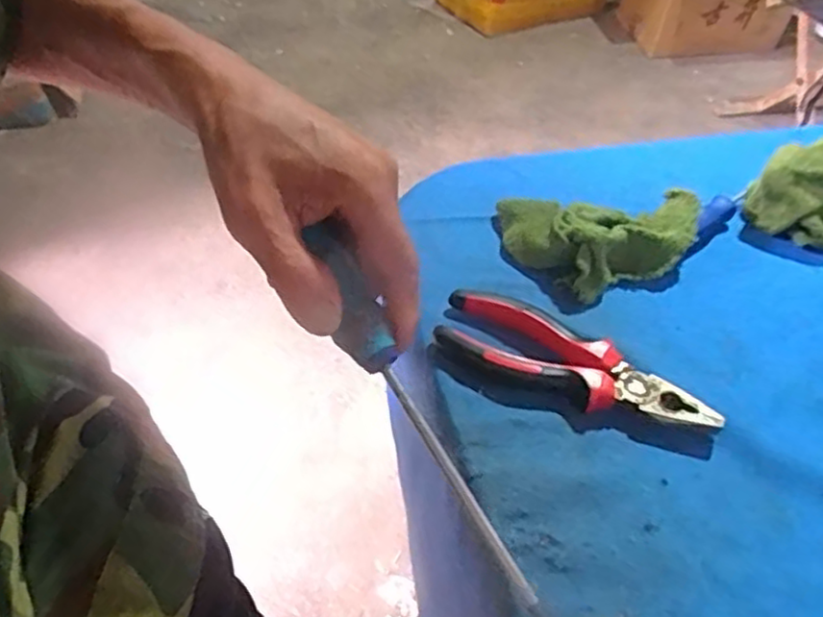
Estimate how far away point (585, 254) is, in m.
0.446
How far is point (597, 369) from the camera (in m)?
0.391
